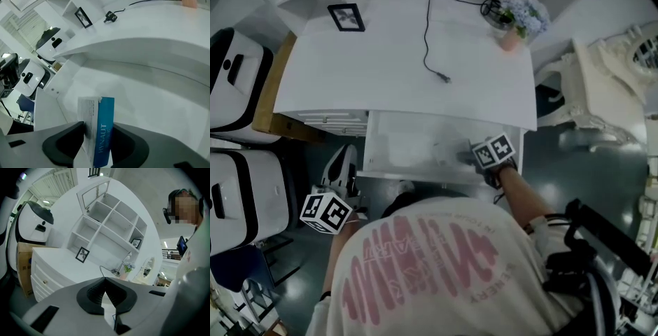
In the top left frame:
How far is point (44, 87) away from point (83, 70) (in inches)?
36.07

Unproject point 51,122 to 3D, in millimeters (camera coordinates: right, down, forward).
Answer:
(-145, 106, 141)

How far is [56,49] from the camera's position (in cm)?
80.8

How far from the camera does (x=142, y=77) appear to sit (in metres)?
0.18

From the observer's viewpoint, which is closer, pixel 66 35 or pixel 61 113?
pixel 61 113

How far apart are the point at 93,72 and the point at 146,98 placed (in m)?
0.21

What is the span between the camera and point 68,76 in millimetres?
338

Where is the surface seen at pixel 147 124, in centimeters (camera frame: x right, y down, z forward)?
(8.8, 8.0, 12.0)

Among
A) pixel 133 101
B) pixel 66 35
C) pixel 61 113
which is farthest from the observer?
pixel 66 35

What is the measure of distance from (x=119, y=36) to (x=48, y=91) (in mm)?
373

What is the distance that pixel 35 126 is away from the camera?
8.8 centimetres

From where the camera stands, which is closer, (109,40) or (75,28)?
(109,40)

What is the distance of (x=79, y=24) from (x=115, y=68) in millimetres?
753

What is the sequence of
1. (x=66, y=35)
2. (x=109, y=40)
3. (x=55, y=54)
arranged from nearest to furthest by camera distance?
(x=109, y=40), (x=55, y=54), (x=66, y=35)

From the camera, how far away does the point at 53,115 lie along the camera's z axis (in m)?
0.18

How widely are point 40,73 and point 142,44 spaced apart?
3.898 ft

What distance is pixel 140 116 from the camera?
0.445 feet

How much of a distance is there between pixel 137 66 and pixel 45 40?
3.770 feet

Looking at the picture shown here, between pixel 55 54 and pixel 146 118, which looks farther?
pixel 55 54

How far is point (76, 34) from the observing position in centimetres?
60.8

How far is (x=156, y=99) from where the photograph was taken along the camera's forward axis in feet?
0.45

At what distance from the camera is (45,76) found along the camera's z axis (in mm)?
826

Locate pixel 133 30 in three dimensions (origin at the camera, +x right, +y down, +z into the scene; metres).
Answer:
(0.040, -0.073, 0.081)
